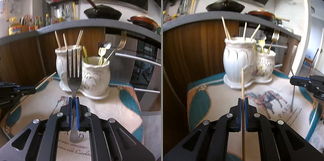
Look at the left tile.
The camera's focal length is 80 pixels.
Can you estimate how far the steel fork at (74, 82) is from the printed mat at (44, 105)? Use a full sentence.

The distance separating the printed mat at (44, 105) and the steel fork at (74, 82) is roughly 0.163 m.

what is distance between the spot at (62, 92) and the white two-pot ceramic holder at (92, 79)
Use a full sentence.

Between the spot at (62, 92) and the white two-pot ceramic holder at (92, 79), the distance is 0.138 m.

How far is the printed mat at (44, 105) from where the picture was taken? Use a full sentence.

Looking through the camera, the printed mat at (44, 105) is about 0.222 m away.

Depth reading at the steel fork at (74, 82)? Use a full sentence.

The steel fork at (74, 82) is at a depth of 0.127 m.

